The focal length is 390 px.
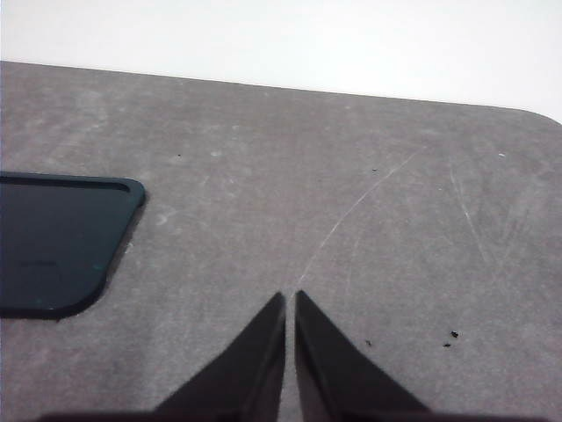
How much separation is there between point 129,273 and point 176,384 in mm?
97

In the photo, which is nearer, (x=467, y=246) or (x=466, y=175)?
(x=467, y=246)

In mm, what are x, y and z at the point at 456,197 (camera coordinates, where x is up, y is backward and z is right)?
(13, -431, 182)

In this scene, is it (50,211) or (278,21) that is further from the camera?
(278,21)

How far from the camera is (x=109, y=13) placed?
61.9 centimetres

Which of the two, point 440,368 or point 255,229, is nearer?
point 440,368

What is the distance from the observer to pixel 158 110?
54.4 centimetres

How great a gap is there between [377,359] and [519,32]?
641 mm

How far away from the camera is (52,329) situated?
0.787 feet

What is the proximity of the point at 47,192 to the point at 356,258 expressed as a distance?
27.4 centimetres

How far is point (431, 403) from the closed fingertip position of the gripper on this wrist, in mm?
154

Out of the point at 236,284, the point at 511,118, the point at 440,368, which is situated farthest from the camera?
the point at 511,118

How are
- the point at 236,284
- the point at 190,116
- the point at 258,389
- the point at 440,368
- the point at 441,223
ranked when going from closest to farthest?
1. the point at 258,389
2. the point at 440,368
3. the point at 236,284
4. the point at 441,223
5. the point at 190,116

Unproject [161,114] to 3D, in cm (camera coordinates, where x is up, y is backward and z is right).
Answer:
(12.7, -53.3, -17.0)

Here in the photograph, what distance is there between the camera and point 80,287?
0.859 feet

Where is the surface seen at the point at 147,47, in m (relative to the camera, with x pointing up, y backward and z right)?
(0.263, -0.647, -0.228)

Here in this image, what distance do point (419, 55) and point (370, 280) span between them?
0.502 meters

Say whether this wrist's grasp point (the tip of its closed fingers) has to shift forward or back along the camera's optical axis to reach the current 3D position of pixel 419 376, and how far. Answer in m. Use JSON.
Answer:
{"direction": "forward", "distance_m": 0.117}

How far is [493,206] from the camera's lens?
1.388 feet

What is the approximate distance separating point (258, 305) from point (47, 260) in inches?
6.00

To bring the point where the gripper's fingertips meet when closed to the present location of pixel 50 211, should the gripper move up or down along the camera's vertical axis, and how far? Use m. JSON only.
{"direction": "up", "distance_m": 0.028}

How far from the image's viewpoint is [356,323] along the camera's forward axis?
26.9 centimetres

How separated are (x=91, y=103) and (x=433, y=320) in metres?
0.502

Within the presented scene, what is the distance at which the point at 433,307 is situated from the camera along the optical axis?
29.0 centimetres

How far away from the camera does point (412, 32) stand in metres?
0.645

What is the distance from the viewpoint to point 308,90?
69.2 centimetres

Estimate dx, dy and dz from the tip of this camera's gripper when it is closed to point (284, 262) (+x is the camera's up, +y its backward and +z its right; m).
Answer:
(-0.012, -0.189, -0.004)
